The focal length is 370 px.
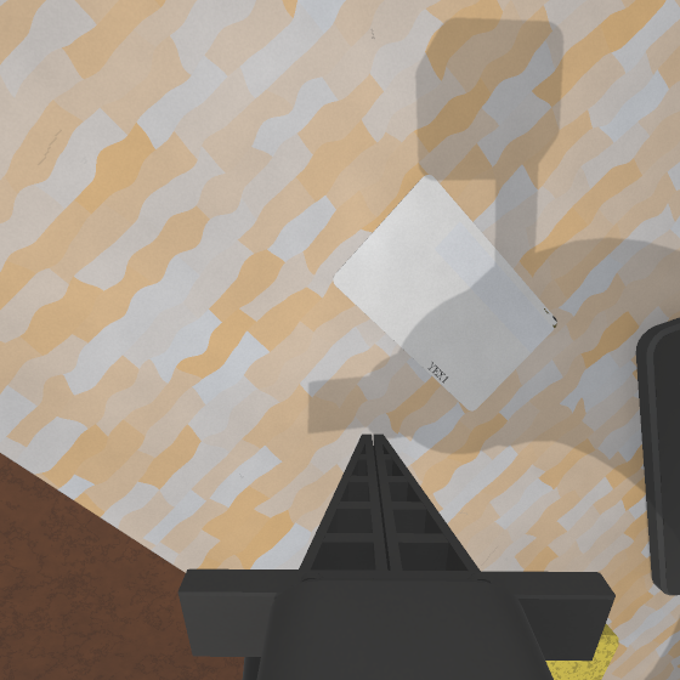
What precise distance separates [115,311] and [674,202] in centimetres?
22.6

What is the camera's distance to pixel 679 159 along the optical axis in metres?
0.15

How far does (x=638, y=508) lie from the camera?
191 millimetres

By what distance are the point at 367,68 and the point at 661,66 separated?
0.12 meters

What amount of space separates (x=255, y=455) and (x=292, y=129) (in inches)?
4.88

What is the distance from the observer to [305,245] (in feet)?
0.44

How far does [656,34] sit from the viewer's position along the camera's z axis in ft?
0.45

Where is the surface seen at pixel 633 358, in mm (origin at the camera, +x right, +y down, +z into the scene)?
(135, 9, 169)

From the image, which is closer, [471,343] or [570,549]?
[471,343]

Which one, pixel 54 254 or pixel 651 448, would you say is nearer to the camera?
pixel 54 254

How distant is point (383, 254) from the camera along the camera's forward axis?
140 millimetres

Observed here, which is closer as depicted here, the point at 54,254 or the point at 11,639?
the point at 54,254

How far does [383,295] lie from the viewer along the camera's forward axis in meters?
0.14

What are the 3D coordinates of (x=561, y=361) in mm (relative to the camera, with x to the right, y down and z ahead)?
(99, 9, 164)

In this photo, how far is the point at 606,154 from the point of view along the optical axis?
0.14 metres

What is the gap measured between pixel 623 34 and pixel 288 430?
19.6 cm

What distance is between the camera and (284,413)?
0.15 meters
